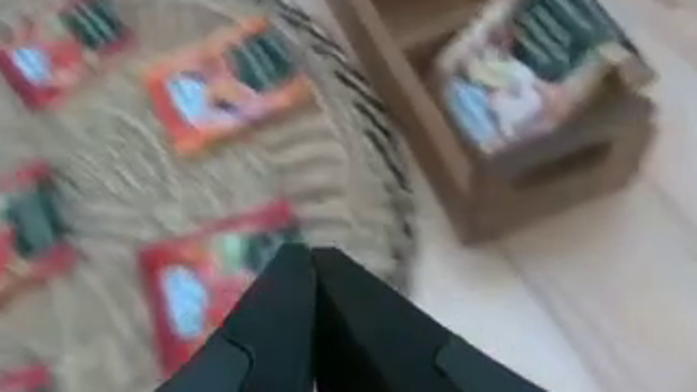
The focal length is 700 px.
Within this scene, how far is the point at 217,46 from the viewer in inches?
14.84

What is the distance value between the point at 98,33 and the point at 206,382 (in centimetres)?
37.4

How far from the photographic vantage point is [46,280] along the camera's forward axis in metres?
0.319

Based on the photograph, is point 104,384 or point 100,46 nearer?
point 104,384

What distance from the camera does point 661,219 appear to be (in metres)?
0.318

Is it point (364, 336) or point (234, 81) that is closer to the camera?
point (364, 336)

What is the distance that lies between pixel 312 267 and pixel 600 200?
25.3 centimetres

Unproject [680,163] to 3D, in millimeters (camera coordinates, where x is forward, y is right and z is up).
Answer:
(330, 143, 15)

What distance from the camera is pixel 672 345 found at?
0.964 feet

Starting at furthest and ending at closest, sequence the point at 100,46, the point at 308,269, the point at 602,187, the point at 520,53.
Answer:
the point at 100,46 > the point at 602,187 > the point at 520,53 > the point at 308,269

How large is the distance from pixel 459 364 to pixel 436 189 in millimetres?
255

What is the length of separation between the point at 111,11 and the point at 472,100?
0.228m

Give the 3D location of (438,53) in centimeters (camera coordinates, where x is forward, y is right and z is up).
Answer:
(31.9, 3.9, 6.4)

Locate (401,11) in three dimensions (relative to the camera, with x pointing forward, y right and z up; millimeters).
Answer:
(376, 27, 98)

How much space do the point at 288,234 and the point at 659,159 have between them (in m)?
0.167

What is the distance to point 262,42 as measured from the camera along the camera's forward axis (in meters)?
0.375

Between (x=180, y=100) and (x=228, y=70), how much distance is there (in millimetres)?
30

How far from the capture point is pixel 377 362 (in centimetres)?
7.2

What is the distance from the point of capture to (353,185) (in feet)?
1.089

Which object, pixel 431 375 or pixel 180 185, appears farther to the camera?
pixel 180 185

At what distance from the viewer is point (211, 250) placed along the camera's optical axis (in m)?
0.318

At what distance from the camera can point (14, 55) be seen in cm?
38.9

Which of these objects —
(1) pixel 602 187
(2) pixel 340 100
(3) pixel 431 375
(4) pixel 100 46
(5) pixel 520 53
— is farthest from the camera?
(4) pixel 100 46
